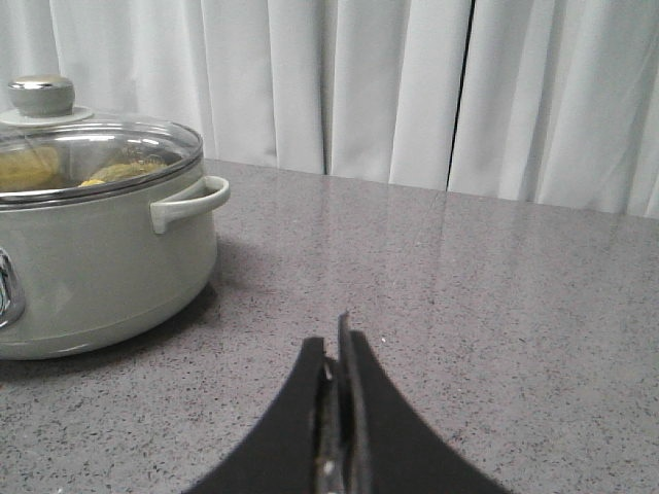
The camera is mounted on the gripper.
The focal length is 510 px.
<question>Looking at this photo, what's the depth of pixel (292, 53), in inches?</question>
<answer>about 30.4 inches</answer>
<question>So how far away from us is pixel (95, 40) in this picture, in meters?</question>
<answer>about 0.893 meters</answer>
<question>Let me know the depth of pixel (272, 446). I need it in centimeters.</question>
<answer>about 7.2 centimeters</answer>
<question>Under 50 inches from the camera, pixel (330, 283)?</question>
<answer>yep</answer>
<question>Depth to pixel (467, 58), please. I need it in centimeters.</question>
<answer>about 69.6 centimeters</answer>
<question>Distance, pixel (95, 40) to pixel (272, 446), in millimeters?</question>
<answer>about 983 millimeters</answer>
